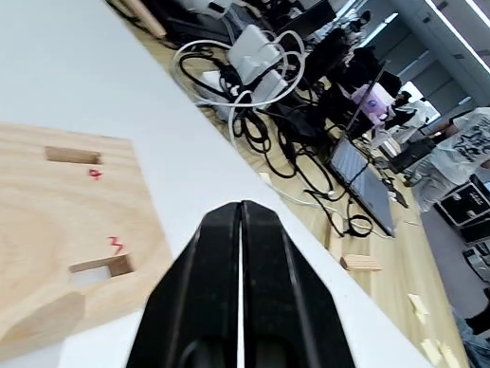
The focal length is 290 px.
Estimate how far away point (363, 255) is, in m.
0.497
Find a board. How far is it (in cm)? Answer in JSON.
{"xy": [54, 249], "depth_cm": 16.2}
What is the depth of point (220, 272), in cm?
6.6
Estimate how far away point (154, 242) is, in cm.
20.8
